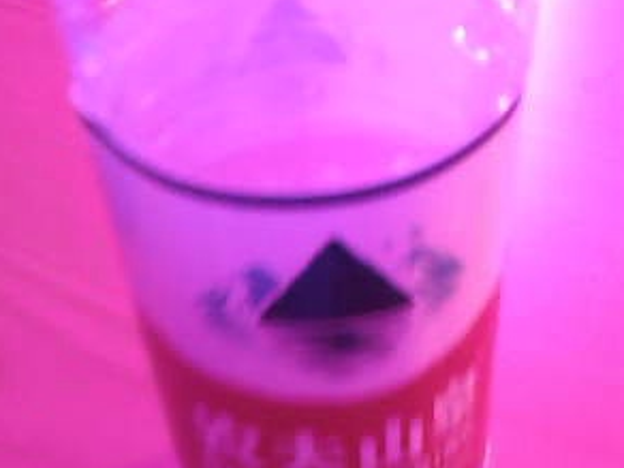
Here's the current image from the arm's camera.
1. Give the 3D distance separating the surface at (x=71, y=447) and the surface at (x=251, y=236). Report lengths in cm. Leave out the unit.
14.2
2. From where this photo was taken, how far away is the surface at (x=306, y=368)? Report lengths in cm. Leave out the unit.
14.4
3. The surface at (x=503, y=321) is how far from the camera? Report lengths in cm. Leave out the unit.
26.6
4. Does the surface at (x=71, y=447) lie farther from the camera than the surface at (x=251, y=236)? Answer yes or no.
Yes
5. Please tell me the depth of the surface at (x=97, y=114) as seen from the camera. Report lengths in cm. Leave out the unit.
12.6
6. So how far away from us is the surface at (x=253, y=144) in this picture? Report lengths in cm. Leave out the unit.
11.7
